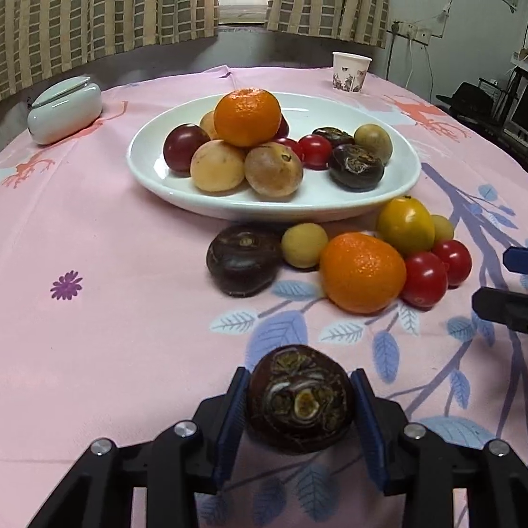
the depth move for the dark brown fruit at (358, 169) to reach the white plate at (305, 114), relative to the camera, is farther
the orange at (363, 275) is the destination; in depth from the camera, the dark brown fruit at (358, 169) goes closer
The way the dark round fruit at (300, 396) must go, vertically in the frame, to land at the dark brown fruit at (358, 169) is up.
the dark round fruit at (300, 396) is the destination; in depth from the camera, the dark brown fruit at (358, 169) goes closer
